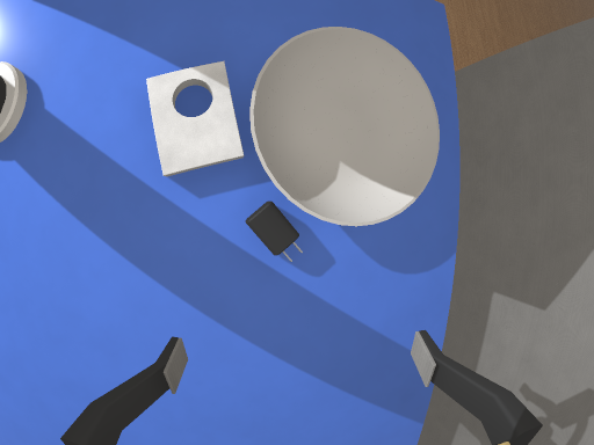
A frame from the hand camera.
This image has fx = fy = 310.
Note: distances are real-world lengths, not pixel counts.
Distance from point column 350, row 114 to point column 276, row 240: 14.7 cm
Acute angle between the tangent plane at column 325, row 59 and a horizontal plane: 41 deg
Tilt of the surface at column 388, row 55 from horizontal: 63 deg
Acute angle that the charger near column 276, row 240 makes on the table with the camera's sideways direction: 51 deg
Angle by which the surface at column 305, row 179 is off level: 35 deg
